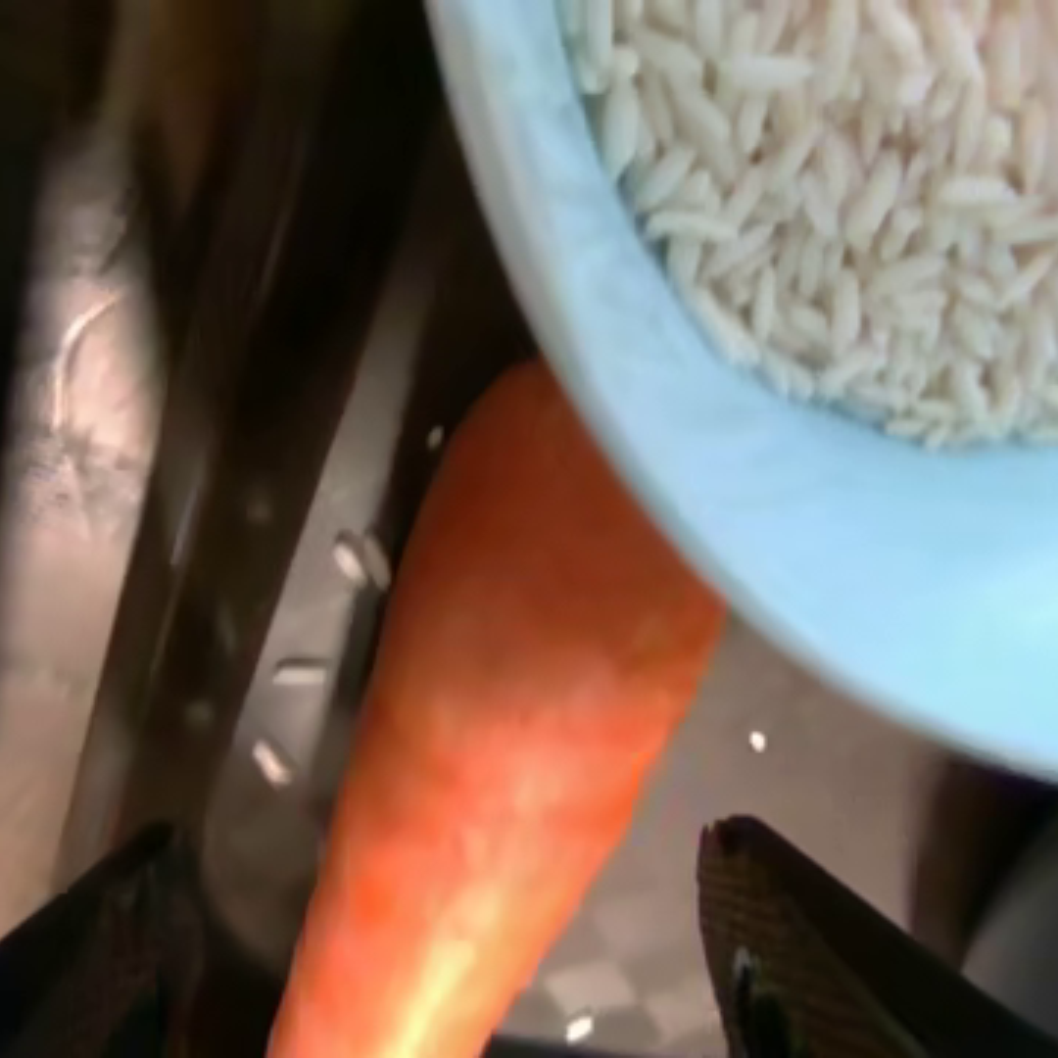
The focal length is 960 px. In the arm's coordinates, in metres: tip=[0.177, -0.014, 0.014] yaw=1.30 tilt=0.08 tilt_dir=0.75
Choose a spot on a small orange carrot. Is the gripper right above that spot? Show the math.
Small orange carrot: pixel (504, 733)
Going straight down, the gripper lands at: (441, 868)
Gap right in the picture: about 0.005 m
Gap up in the picture: about 0.020 m
Picture right, in the arm's axes = (cos(yaw), sin(yaw)) = (cos(1.30), sin(1.30)) = (0.267, 0.964)
Picture up, in the arm's axes = (-sin(yaw), cos(yaw)) = (-0.964, 0.267)
Move = gap right * picture right + gap up * picture up = 0.005 * (0.267, 0.964) + 0.020 * (-0.964, 0.267) = (-0.018, 0.010) m
Target = tip + move = (0.177, -0.014) + (-0.018, 0.010) = (0.159, -0.004) m
Length of the move = sqrt((-0.018)^2 + 0.010^2) = 0.021 m
Lined up (within 0.02 m)? 0.021 >= 0.02, so no
